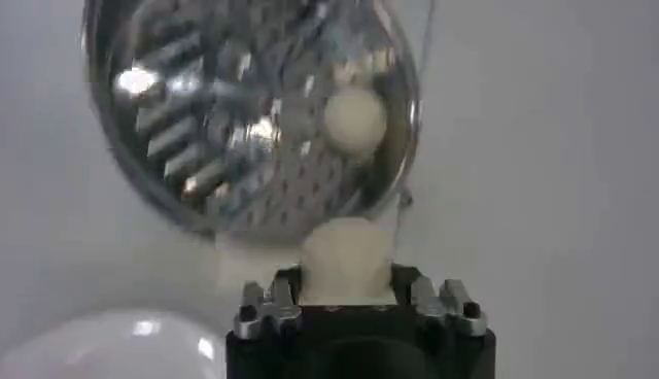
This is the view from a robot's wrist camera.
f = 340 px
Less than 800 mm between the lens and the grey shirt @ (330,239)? not found
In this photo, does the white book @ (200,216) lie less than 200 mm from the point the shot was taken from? not visible
Can you tell how far the steamer @ (248,124) is from the camera? 339 mm
